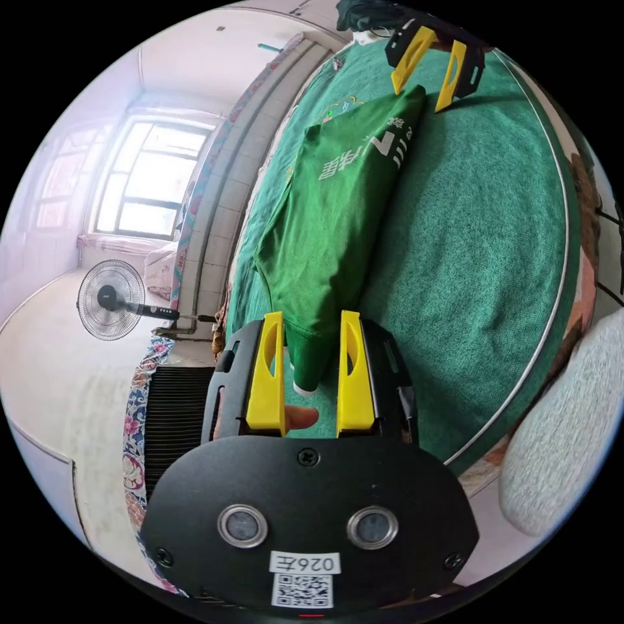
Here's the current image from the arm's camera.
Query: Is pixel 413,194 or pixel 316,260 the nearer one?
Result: Pixel 413,194.
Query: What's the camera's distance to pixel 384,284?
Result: 16.5 centimetres.
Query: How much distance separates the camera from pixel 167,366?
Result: 95.1 centimetres.
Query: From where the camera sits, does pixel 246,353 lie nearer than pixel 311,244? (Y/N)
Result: Y.
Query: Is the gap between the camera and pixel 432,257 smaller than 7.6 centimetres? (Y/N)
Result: N.
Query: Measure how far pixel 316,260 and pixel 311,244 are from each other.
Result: 4.6 centimetres.
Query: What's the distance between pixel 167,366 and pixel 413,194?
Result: 141.0 centimetres.
